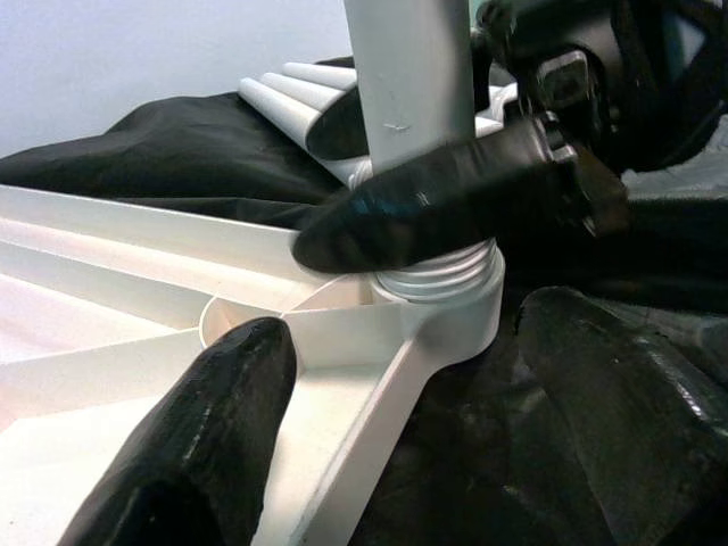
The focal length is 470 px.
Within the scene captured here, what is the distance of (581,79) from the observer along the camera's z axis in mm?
116

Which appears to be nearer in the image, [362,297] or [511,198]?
[511,198]

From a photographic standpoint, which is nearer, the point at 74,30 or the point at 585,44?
the point at 585,44

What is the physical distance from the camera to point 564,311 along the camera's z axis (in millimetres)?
87

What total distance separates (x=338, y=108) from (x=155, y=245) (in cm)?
14.2

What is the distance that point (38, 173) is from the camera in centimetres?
35.8

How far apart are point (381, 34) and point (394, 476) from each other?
132 mm

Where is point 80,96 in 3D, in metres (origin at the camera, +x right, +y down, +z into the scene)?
(-0.282, -0.170, 0.447)

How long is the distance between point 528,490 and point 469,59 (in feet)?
0.42

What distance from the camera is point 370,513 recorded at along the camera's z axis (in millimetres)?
137

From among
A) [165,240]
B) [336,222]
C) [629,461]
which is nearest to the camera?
[629,461]

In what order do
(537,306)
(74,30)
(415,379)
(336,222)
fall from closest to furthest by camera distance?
(537,306) < (336,222) < (415,379) < (74,30)

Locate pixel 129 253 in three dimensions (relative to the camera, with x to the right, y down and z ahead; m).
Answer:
(-0.142, -0.011, 0.272)

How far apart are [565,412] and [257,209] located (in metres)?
0.22

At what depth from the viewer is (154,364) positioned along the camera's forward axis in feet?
0.58

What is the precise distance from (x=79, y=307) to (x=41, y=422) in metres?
0.09

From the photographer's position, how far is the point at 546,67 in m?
0.12

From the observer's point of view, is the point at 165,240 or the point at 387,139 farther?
the point at 165,240

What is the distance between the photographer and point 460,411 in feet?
0.53

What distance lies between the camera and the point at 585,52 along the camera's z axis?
115 millimetres

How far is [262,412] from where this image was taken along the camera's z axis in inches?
3.09

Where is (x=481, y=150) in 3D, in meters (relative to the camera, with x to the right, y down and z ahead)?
(0.028, -0.030, 0.115)

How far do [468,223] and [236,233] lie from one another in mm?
142
